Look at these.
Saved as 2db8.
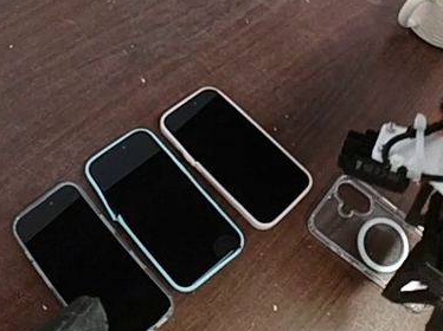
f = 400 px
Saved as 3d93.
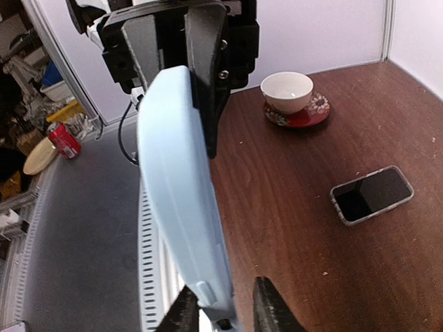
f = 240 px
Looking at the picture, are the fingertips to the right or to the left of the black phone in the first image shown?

right

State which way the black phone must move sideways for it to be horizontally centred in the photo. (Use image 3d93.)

left

